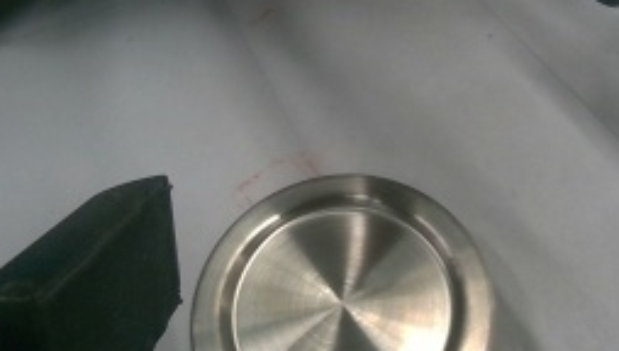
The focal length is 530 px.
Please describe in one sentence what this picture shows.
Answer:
The picture shows a round, shiny metal object with a raised rim resting on a pale surface with faint reddish marks, with a dark gripper finger at the lower left.
How much more remote from the camera is point <281, 40> than point <403, 274>? Report lengths in millimeters.
Answer:
80 millimetres
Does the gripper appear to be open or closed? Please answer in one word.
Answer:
Open
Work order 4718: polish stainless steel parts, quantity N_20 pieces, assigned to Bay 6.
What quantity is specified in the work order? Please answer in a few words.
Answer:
N_20 pieces
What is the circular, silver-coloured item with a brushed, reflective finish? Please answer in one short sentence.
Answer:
It appears to be a metal lid or a shallow metal dish.
